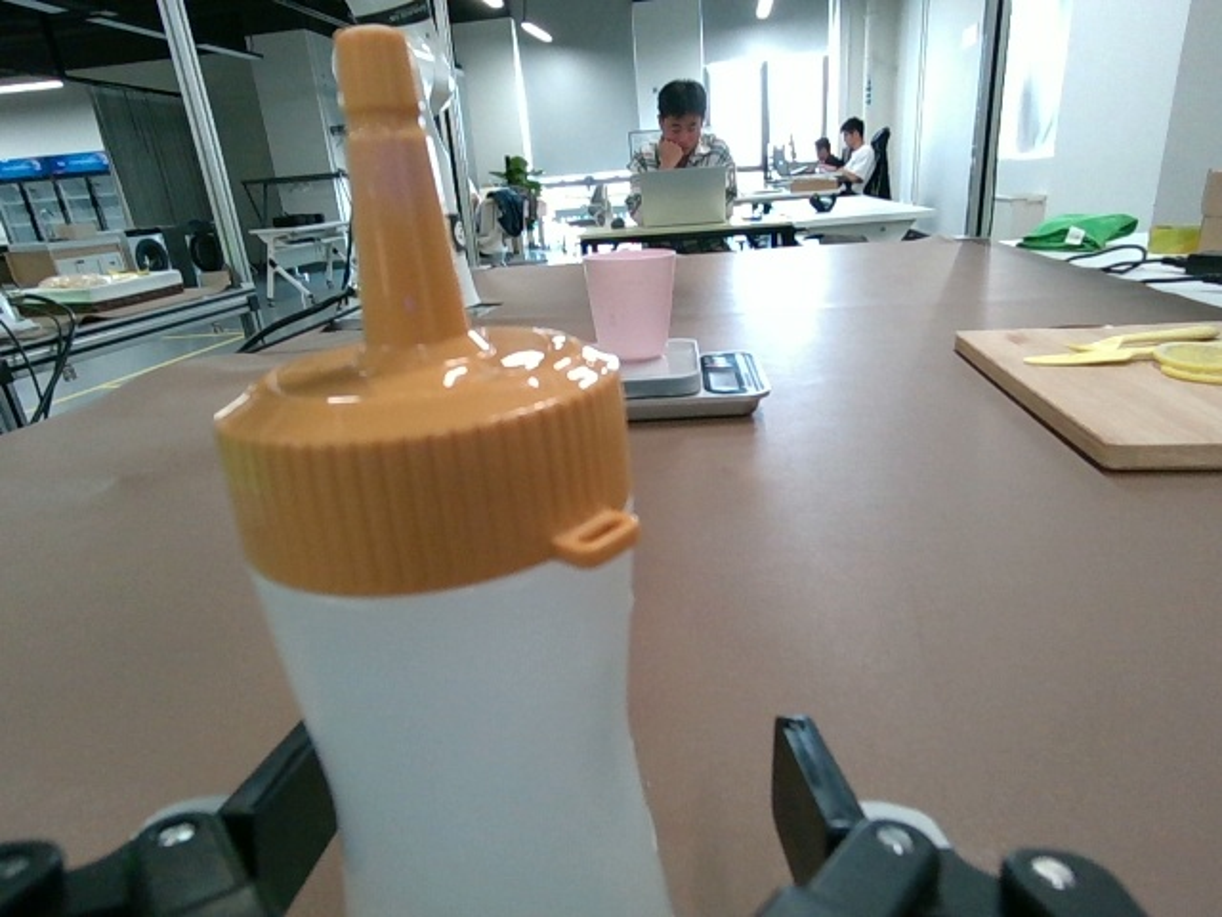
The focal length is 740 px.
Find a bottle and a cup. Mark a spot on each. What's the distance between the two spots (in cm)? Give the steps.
Bottle: at (426, 476), depth ≈ 8.1 cm
Cup: at (631, 285), depth ≈ 57.7 cm
Gap in the image plane ≈ 14.3 cm
Depth gap = 57.7 - 8.1 = 49.6 cm
Straight-line distance = sqrt(gap in the image plane^2 + depth gap^2) = sqrt(14.3^2 + 49.6^2) = 51.6 cm
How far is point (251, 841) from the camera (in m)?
0.113
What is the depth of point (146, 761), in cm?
25.8
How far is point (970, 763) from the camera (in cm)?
23.1
